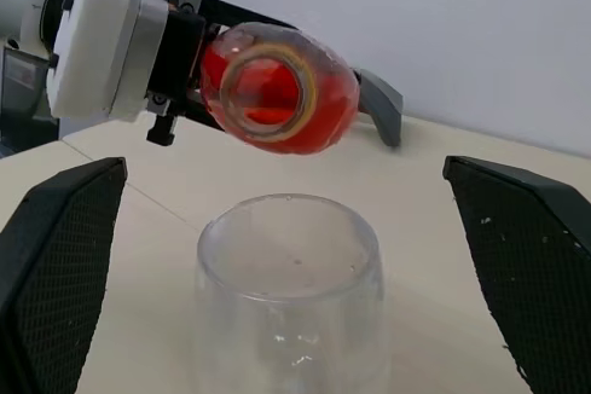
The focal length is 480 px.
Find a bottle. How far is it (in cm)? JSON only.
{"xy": [307, 99], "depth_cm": 16.1}
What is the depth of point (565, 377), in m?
0.066
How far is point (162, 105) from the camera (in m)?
0.210
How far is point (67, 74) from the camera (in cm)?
16.9
